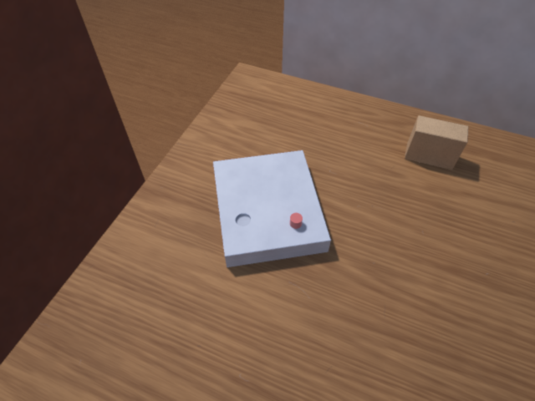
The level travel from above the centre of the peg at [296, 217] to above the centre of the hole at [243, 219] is 61 millimeters.
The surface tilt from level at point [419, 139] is 90°.
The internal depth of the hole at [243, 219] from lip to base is 4 millimeters.
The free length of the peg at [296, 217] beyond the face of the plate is 12 millimeters.
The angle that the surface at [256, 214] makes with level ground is 0°.
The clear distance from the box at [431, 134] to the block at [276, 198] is 142 millimeters.
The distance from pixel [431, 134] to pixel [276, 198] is 216 millimeters.
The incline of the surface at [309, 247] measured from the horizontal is 89°.
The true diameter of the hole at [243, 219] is 18 millimeters.
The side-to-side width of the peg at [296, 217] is 14 millimeters.
